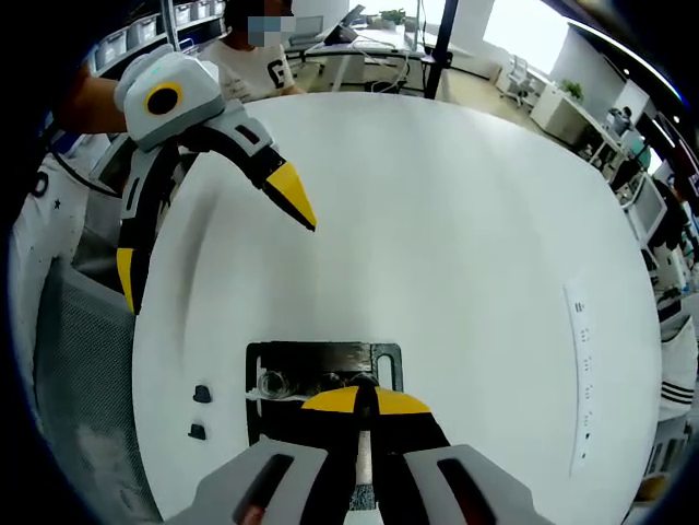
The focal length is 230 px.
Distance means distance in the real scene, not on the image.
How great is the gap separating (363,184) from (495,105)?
323.5 centimetres

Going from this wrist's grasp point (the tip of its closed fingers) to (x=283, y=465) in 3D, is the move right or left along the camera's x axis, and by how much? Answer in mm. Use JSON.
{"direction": "left", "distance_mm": 26}

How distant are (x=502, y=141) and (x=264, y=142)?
18.50 inches

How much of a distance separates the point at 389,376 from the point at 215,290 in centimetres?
19.2

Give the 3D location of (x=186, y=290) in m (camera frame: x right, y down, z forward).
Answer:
(-0.196, 0.018, 0.207)

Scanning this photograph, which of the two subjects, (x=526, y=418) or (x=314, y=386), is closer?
(x=314, y=386)

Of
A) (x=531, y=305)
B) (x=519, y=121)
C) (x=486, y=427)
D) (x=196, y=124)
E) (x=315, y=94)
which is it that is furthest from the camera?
(x=519, y=121)

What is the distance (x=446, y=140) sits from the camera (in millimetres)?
330

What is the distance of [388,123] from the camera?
0.339m

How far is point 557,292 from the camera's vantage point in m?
0.229

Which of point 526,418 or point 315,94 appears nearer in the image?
point 526,418

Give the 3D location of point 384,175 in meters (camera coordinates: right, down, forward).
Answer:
(0.032, -0.129, 0.281)

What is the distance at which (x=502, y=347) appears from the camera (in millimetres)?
200

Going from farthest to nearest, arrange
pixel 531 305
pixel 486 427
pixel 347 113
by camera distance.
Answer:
pixel 347 113, pixel 531 305, pixel 486 427

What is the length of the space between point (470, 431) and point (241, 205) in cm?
35.8

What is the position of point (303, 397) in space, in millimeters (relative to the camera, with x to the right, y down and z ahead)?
(-39, 84, 139)

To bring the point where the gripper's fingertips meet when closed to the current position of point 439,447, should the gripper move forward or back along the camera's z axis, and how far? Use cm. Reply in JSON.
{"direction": "back", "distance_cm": 6.8}

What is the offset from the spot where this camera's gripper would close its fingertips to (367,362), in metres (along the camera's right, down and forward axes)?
(0.001, -0.002, 0.024)

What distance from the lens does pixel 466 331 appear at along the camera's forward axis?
20.5 cm

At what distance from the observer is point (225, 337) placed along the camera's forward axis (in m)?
0.191

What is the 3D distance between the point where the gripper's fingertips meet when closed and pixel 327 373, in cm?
3.2

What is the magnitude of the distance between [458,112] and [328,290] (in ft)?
1.602

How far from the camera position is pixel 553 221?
0.280 metres

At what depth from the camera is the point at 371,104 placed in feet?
1.214

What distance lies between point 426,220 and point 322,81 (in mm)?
2830

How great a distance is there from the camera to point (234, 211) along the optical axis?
0.249 metres
